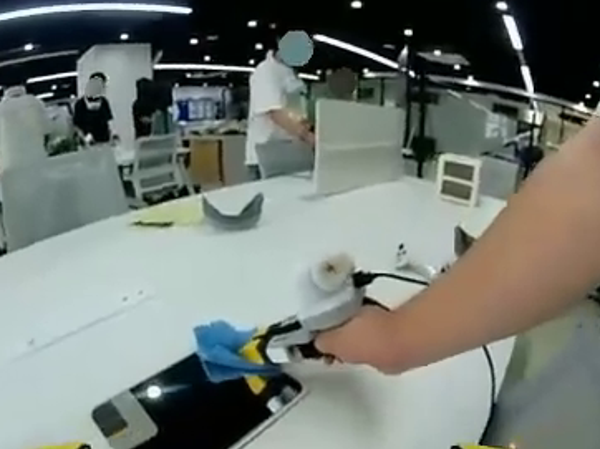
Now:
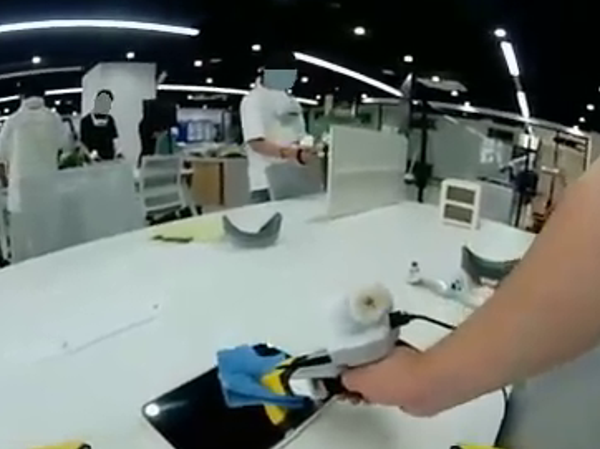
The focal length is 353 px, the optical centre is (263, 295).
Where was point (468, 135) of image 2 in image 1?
[472, 109]
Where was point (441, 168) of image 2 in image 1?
[445, 143]
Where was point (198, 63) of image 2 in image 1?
[193, 41]
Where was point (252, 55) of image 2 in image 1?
[249, 31]
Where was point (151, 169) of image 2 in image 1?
[146, 150]
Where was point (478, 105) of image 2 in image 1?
[481, 79]
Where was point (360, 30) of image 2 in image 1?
[357, 4]
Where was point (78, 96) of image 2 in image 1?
[74, 80]
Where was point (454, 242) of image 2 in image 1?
[450, 220]
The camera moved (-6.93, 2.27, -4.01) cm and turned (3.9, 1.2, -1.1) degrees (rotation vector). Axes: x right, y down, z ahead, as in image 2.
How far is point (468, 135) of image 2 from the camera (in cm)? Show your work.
Same point in image 1: (472, 109)
Lens distortion: too large to triangulate
Estimated depth: about 489.1 cm
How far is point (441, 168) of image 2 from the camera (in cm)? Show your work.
Same point in image 1: (445, 143)
Lens distortion: too large to triangulate
Estimated depth: about 530.1 cm
